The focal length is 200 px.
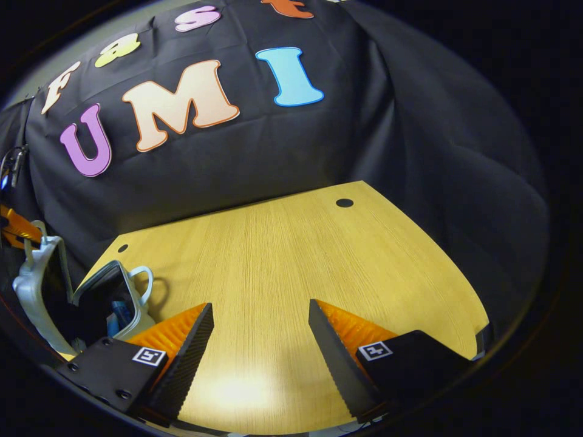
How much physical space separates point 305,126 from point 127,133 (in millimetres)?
639

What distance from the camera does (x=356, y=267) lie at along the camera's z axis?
14.91 inches

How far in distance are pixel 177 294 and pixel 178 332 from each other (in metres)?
0.370

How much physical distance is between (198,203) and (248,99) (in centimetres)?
46.0

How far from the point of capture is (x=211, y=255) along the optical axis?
49.0cm

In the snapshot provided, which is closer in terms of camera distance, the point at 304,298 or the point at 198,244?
the point at 304,298

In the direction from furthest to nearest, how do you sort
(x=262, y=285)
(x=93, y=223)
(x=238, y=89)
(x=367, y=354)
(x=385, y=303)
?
(x=93, y=223)
(x=238, y=89)
(x=262, y=285)
(x=385, y=303)
(x=367, y=354)

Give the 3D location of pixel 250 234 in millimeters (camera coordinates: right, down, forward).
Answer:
(-117, 53, 553)

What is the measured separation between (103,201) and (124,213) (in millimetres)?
130

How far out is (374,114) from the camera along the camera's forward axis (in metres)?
0.597

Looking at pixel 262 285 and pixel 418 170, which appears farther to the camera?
pixel 418 170

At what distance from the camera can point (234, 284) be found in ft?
1.280

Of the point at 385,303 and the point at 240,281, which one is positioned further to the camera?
the point at 240,281

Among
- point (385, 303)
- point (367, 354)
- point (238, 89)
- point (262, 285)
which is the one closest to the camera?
point (367, 354)

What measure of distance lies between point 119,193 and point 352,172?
0.938 meters

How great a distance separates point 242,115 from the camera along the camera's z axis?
21.16 inches

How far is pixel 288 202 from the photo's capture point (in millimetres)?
681

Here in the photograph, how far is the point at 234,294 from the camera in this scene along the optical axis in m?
0.367

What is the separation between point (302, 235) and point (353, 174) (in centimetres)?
38.9

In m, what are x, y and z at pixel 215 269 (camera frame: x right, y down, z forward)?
(-0.185, 0.143, 0.442)

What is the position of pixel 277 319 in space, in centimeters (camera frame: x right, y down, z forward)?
(-1.7, 20.1, 30.3)

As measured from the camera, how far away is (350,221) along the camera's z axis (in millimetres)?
520

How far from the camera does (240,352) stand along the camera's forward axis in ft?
0.801
